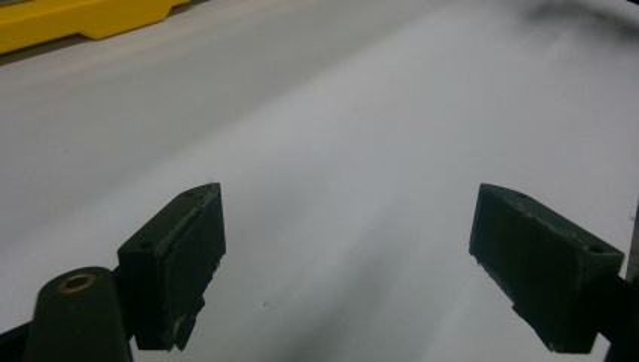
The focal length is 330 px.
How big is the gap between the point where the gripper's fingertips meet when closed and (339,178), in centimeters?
7.1

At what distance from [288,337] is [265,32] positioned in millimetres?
222

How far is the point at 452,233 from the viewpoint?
0.17 meters

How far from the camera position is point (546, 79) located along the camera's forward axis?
28.4cm

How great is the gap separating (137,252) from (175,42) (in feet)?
0.70

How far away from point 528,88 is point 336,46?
16.4 centimetres

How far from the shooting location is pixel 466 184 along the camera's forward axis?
19.7 cm

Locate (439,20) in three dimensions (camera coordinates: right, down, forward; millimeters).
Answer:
(117, -157, 317)

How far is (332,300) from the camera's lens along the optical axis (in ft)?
0.47

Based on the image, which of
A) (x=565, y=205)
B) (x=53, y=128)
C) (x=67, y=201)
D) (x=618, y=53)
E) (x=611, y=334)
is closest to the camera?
(x=611, y=334)

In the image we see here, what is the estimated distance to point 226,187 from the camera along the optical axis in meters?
0.17

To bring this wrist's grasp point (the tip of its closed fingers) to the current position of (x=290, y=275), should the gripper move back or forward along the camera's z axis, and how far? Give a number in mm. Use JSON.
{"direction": "forward", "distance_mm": 34}

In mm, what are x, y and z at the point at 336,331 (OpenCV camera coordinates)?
(7, 63, 137)

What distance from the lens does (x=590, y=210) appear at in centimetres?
20.1

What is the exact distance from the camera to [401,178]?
0.19 m

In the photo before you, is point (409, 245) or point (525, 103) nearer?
point (409, 245)

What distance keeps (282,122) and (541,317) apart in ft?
0.53

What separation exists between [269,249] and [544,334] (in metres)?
0.11

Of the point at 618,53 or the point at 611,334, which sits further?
the point at 618,53

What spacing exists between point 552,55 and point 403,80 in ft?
0.59

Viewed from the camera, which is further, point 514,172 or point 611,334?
point 514,172

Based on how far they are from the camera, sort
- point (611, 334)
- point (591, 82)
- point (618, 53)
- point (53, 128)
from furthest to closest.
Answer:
1. point (618, 53)
2. point (591, 82)
3. point (53, 128)
4. point (611, 334)

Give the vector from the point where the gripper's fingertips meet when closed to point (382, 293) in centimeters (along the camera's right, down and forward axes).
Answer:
(1.9, 4.4, 3.6)

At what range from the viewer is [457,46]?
0.961 feet

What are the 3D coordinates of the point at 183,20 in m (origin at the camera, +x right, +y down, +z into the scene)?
(-0.105, -0.124, 0.250)

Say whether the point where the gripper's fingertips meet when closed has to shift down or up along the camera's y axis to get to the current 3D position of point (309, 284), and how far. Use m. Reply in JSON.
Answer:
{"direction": "down", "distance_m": 0.039}

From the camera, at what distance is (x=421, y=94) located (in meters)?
0.24
